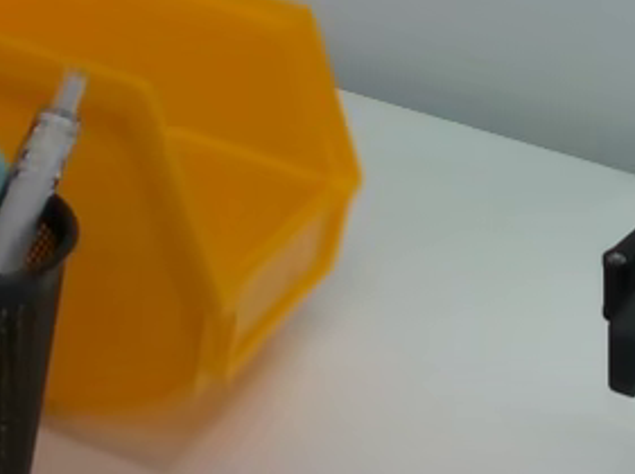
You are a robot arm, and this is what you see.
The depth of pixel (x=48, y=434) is 45 cm.
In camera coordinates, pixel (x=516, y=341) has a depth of 57 cm.
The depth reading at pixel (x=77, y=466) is 43 cm.
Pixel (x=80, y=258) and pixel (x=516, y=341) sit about 22 cm from each other.
